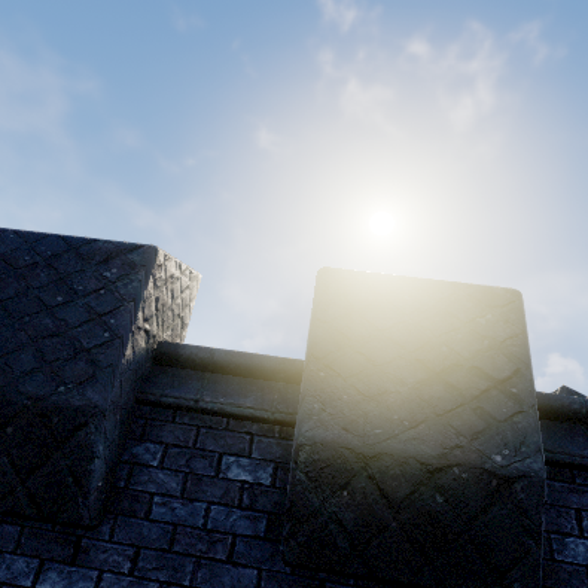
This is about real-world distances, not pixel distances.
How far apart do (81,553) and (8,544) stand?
1.51ft

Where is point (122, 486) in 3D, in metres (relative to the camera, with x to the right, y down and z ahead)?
(-1.10, 1.23, 3.04)

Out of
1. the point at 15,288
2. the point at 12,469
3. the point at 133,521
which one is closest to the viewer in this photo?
the point at 12,469

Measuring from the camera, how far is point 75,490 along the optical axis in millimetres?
2707

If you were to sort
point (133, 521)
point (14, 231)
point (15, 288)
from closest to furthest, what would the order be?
point (133, 521)
point (15, 288)
point (14, 231)

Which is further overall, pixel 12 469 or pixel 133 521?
pixel 133 521

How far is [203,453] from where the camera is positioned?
3.15 metres

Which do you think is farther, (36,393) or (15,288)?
(15,288)

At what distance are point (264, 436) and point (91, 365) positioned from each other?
120 cm

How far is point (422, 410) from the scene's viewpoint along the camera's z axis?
2.80m

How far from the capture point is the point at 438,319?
3089mm

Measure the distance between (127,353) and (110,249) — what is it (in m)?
0.80

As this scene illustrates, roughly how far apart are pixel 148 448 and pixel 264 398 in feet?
2.74

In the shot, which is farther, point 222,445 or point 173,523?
point 222,445

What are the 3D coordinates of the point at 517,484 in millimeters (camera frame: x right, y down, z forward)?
(1197, 1028, 2640)

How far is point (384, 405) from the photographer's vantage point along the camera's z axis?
2.81 metres

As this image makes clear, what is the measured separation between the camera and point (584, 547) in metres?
2.92

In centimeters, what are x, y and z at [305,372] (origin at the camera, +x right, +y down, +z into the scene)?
(7, 48, 292)

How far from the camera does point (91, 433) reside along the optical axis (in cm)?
275

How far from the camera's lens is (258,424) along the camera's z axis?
128 inches

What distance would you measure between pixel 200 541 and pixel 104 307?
1.57m

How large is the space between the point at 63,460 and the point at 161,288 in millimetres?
1310

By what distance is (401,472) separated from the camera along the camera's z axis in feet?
8.77
